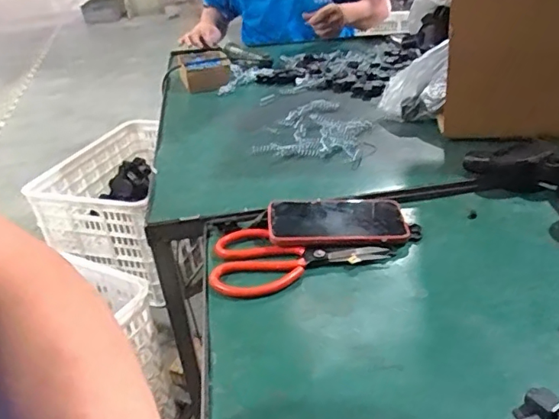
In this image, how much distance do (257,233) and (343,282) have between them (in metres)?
0.129

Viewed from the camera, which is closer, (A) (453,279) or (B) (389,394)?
(B) (389,394)

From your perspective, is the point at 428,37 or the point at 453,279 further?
the point at 428,37

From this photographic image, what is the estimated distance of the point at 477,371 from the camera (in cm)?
42.4

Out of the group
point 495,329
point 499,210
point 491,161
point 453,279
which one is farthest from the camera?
point 491,161

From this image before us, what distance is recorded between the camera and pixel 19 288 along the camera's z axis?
25.7 centimetres

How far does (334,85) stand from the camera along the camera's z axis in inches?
43.37

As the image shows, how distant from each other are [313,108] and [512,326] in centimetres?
62.8

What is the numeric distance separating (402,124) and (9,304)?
0.757 m

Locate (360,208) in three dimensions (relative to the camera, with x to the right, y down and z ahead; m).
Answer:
(0.100, -0.001, 0.623)

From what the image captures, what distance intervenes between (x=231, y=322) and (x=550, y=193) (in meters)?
0.437

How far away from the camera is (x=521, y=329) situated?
45.9 centimetres

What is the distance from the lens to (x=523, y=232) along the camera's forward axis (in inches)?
23.04

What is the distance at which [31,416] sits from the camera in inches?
9.38

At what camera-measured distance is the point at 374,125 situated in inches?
35.68

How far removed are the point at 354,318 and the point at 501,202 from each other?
0.281 meters

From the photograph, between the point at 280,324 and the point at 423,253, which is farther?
the point at 423,253

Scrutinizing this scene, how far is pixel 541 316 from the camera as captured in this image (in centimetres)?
46.8

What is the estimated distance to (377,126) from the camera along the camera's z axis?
0.901m

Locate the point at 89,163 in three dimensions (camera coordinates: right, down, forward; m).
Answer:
(-0.626, -0.152, 1.804)

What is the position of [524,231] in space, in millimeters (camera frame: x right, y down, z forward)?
(291, 26, 585)

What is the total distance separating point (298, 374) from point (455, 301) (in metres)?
0.181

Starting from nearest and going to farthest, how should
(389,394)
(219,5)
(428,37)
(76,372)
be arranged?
(76,372)
(389,394)
(428,37)
(219,5)
